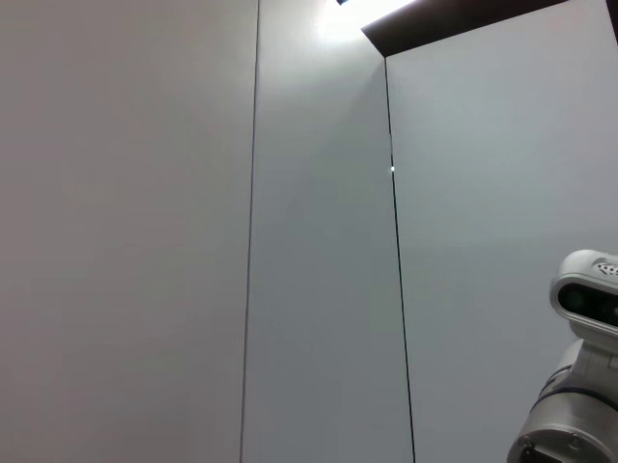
- Please tell me the depth of the spot at (531,177) as seen from the camera. Round it. Don't use digits.
- Ninety-nine centimetres.
- Is the camera closer to the spot at (339,365) than to the spot at (36,353)?
- Nope.
- How much farther into the scene does the spot at (523,325) lie than the spot at (198,306)? Round it. Don't use digits.
- Twenty-nine centimetres.
- What's the distance from my viewpoint to the spot at (440,428)? Round it. Don't use digits.
- Ninety-five centimetres.
